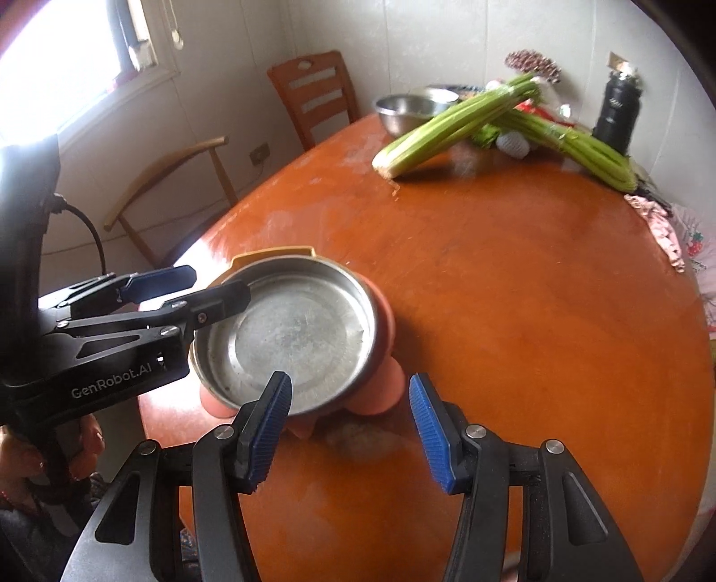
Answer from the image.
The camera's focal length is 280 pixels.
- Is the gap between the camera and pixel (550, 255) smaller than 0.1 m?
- no
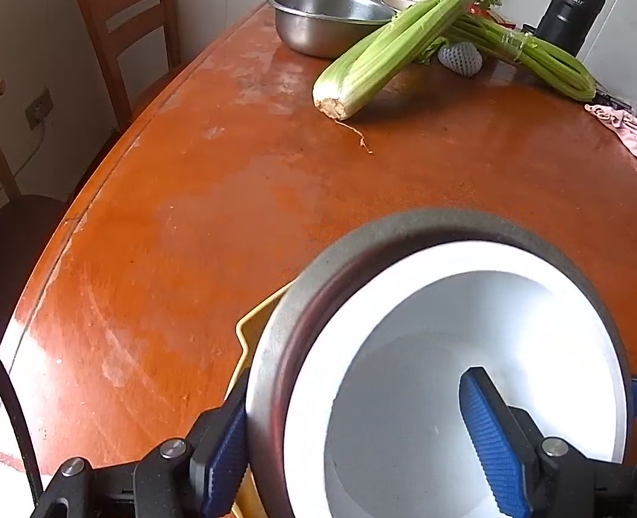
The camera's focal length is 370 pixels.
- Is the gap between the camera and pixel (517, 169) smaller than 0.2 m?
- no
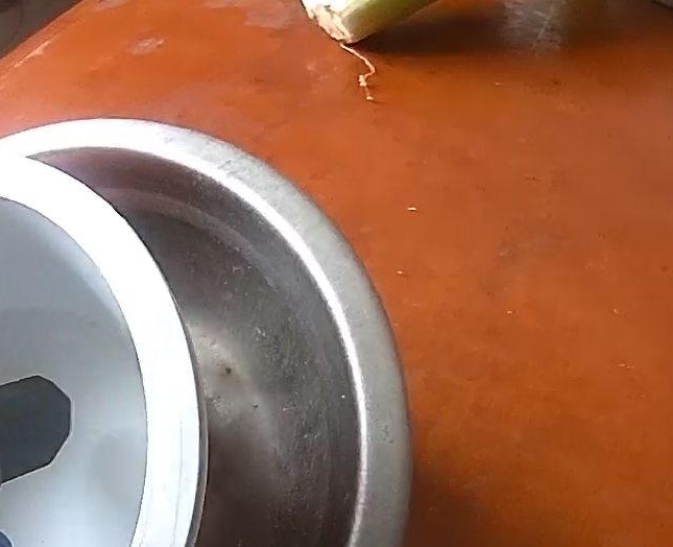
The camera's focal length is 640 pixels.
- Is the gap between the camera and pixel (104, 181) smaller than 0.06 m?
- no
